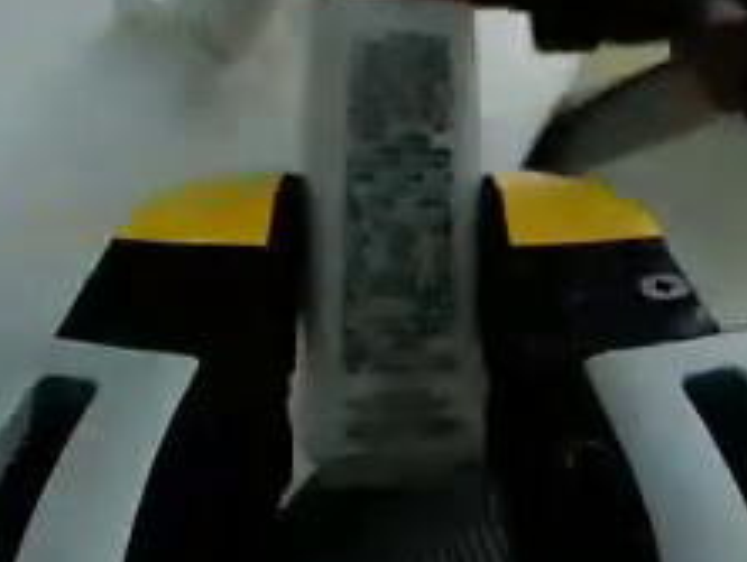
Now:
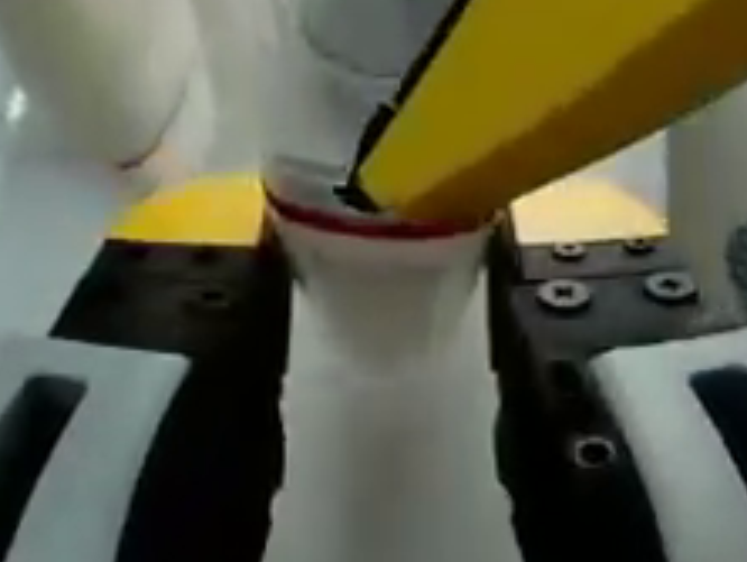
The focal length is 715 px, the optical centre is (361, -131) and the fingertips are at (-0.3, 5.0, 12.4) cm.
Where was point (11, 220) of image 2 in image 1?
[120, 67]
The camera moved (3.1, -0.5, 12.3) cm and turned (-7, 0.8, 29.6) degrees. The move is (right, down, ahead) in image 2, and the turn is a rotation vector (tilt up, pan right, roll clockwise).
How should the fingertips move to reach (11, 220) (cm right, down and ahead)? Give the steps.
Match in image 1: (120, 67)
Lens distortion: too large to triangulate
Depth by eye ≈ 14.8 cm
Right of the camera ≈ -8.8 cm
Down from the camera ≈ 8.8 cm
Offset = (right, down, depth) - fingertips = (-8.8, 8.8, 14.8) - (-0.3, 5.0, 12.4) = (-8.5, 3.8, 2.4) cm
Between the fingers? no
